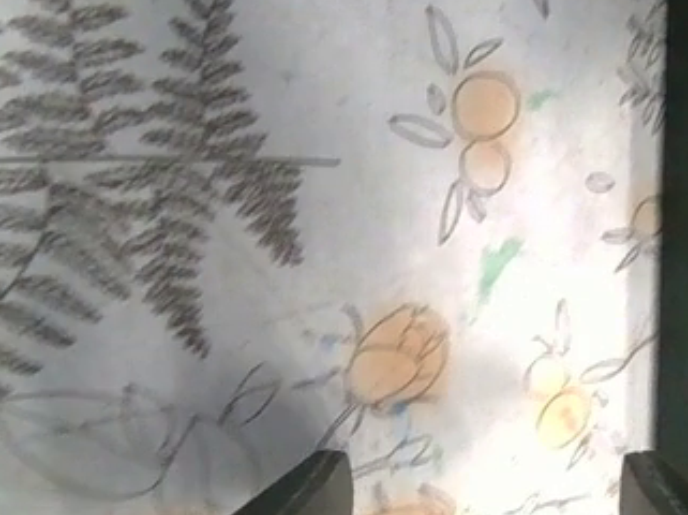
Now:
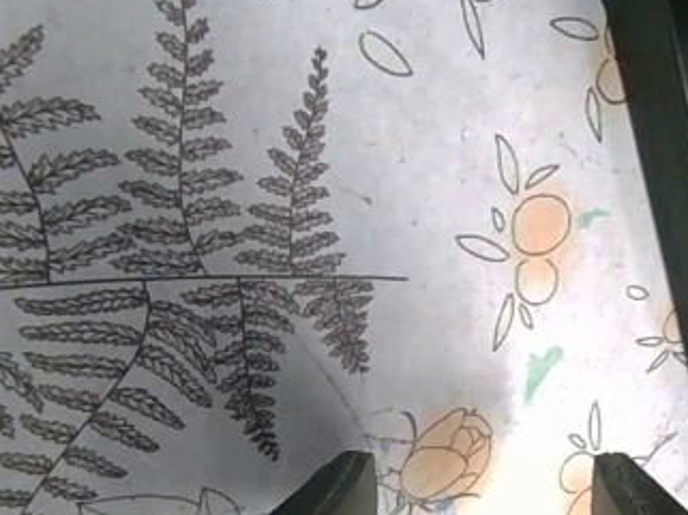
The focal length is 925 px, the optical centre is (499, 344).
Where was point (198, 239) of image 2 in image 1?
[99, 116]
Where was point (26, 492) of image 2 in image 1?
out of view
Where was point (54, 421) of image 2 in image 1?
out of view
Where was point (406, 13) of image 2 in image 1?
out of view
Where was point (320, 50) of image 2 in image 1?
out of view
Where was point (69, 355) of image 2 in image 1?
out of view
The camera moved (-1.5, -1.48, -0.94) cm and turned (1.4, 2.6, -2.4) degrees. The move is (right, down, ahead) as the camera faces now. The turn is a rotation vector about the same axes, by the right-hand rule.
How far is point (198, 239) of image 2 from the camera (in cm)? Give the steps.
Match in image 1: (99, 116)
Lens distortion: small
Without the rotation = (99, 116) rotated by (-1.4, -2.6, 2.4) degrees = (60, 118)
Parallax in x = 60 - 198 = -138 px
Pixels from centre = 60 - 499 = -439 px
Depth = (focal length * move right - pixels from centre * move ahead) / parallax = (925 * (-1.5) - (-439) * (-0.94)) / (-138) = (-1387.5 - 412.66) / (-138) = -1800.16 / (-138) = 13.0 cm
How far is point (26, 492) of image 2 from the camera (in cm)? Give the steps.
Match in image 1: out of view, so can't triangulate
Depth: about 12.3 cm
